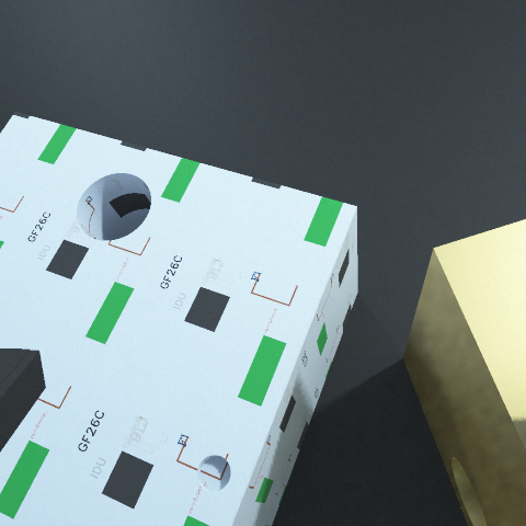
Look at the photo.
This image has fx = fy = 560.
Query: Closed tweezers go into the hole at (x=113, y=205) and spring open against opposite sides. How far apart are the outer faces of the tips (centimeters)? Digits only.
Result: 3
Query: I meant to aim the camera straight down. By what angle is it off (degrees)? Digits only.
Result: 26
